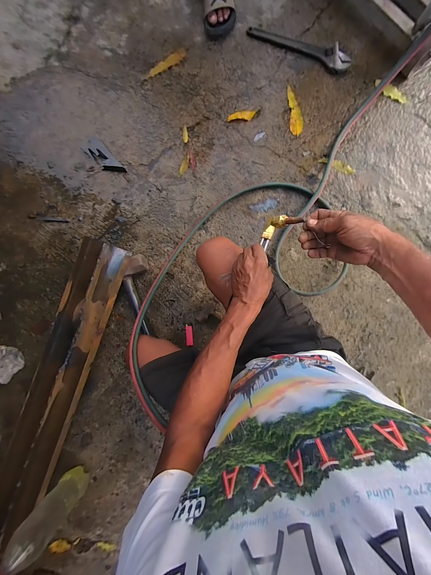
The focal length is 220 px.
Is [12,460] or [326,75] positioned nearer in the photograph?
[12,460]

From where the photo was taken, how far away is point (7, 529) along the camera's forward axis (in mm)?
639

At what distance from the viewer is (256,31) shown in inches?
29.15

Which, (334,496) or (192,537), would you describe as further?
(192,537)

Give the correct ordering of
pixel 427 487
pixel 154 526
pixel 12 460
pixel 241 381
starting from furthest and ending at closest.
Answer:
pixel 12 460 → pixel 241 381 → pixel 154 526 → pixel 427 487

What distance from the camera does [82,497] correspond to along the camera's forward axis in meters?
0.709

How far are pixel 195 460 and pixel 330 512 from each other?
0.593 ft

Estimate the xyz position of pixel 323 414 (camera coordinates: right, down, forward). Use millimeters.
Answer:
(111, 131, 223)

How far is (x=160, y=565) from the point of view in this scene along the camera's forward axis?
17.2cm

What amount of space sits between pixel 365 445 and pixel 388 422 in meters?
0.033

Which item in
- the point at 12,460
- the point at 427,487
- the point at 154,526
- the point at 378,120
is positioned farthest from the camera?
the point at 378,120

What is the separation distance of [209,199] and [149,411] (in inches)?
26.05

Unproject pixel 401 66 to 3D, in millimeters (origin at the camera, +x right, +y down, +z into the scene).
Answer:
(555, -661, 644)

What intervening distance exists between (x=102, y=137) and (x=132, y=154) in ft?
0.396

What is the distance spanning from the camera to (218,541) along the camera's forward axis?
16.9cm

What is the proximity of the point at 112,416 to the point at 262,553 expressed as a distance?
0.738 metres

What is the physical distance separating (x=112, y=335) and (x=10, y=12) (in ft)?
3.914

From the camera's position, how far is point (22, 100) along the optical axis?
0.769m

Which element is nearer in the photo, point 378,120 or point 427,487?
point 427,487

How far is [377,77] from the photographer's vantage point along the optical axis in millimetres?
717

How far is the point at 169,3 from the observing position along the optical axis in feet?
2.462

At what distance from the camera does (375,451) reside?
0.174m

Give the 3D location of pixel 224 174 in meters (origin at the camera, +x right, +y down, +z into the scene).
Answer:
(0.030, -0.396, 0.754)
